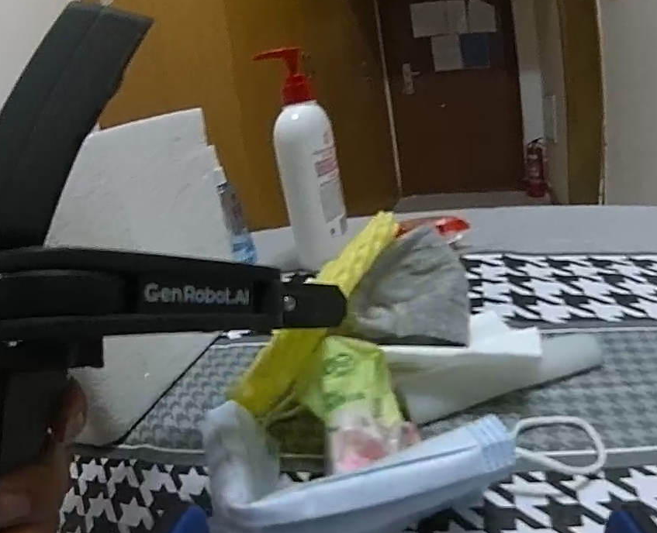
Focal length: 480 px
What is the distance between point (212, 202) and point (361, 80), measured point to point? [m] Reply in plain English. Approximately 2.91 m.
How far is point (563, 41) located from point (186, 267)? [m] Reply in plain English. Roughly 2.85 m.
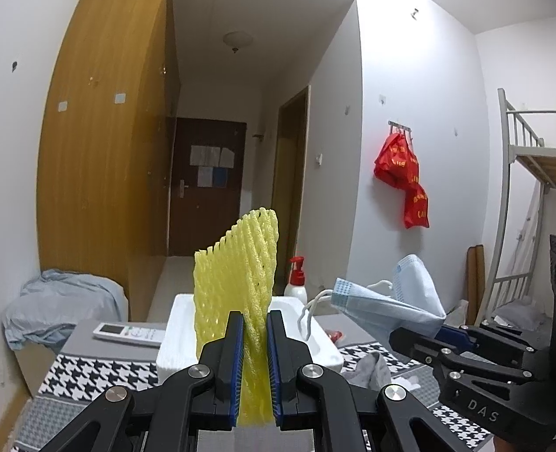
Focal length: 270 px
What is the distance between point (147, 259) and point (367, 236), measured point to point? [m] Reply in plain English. Approximately 1.66 m.
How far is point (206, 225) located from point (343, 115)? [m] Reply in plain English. Roughly 2.76 m.
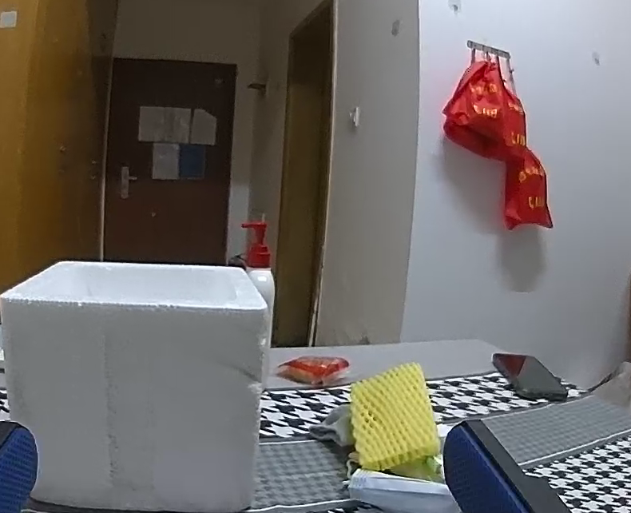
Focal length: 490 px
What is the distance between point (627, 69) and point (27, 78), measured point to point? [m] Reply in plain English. Approximately 2.57 m.
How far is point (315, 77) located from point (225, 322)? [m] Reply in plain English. Roughly 2.86 m.
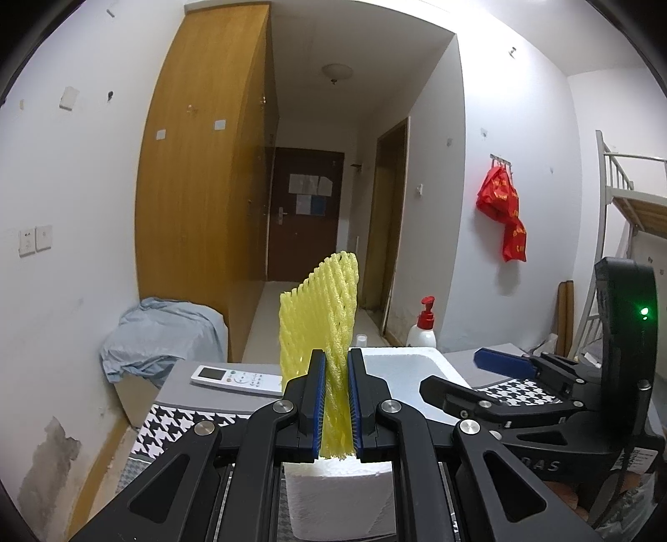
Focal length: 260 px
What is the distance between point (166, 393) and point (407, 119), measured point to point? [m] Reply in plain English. Approximately 2.43 m.
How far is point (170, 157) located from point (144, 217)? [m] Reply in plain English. Roughly 0.36 m.
